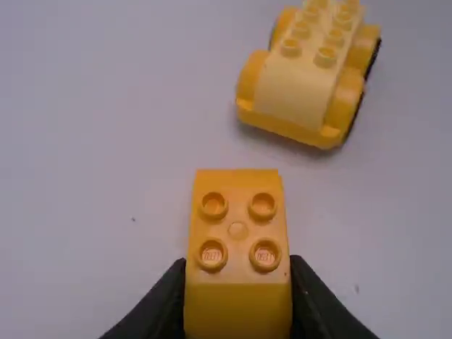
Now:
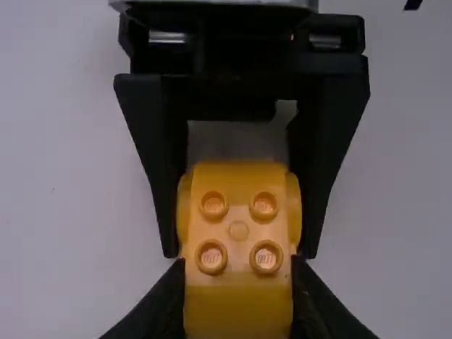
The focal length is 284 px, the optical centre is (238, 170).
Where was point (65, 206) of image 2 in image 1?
[224, 42]
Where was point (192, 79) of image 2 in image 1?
out of view
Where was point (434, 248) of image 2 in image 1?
out of view
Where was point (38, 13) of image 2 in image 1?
out of view
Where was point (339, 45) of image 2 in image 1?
out of view
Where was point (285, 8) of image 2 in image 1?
moved
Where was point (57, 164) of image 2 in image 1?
[222, 20]
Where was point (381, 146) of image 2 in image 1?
out of view
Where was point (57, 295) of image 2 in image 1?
[209, 85]
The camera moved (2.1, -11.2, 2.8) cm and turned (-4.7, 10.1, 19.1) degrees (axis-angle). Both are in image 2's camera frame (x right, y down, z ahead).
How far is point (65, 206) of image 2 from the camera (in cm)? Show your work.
In image 1: (224, 42)
Lens distortion: small
Without the rotation = (224, 42) rotated by (4.7, -10.1, -19.1) degrees = (123, 29)
Parallax in y = 29 - 206 = -177 px
Pixels from centre = 29 - 170 = -141 px
Depth = (focal length · move down - pixels from centre · move ahead) / parallax = (284 · (-11.2) - (-141) · 2.8) / (-177) = (-3180.8 - (-394.8)) / (-177) = -2786 / (-177) = 15.7 cm
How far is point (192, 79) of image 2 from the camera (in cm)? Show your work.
In image 1: out of view, so can't triangulate
Depth ≈ 11.0 cm
